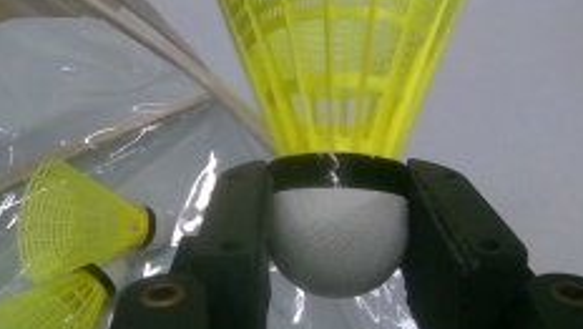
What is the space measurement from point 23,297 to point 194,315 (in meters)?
0.255

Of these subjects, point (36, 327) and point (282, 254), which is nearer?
point (282, 254)

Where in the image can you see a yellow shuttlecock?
(343, 36)

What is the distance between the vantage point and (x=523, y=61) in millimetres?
455

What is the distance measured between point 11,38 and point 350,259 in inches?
14.57

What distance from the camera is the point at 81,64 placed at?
1.255 feet

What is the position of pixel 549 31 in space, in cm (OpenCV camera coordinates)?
(22.1, -11.5, 47.2)

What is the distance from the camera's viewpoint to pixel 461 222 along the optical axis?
83 millimetres

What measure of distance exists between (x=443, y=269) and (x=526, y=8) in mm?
462

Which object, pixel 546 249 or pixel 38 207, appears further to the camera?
pixel 546 249

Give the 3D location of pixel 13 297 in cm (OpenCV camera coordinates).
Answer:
(-14.5, 7.0, 28.1)

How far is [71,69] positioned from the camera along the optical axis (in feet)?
1.246

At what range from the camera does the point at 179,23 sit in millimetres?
412

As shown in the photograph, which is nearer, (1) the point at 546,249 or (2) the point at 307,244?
(2) the point at 307,244

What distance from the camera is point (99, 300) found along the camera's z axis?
11.78 inches

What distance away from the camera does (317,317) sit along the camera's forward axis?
13.35 inches

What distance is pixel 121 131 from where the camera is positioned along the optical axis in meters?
0.364

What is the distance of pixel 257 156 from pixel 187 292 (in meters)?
0.310
